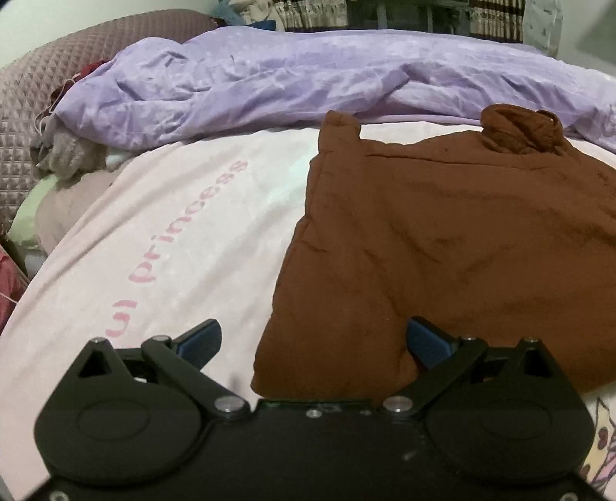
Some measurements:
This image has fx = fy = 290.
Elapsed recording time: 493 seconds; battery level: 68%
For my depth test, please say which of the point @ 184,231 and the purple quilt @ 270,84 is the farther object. the purple quilt
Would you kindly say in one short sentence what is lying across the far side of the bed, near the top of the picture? It is a rumpled purple quilt or blanket.
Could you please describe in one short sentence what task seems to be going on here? The gripper seems to be folding or arranging a brown piece of fabric on a bed.
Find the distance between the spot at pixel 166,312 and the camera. about 20.4 centimetres
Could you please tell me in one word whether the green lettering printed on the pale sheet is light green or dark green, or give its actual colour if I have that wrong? Pink.
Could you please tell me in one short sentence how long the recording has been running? The recording has been running for 493 seconds.
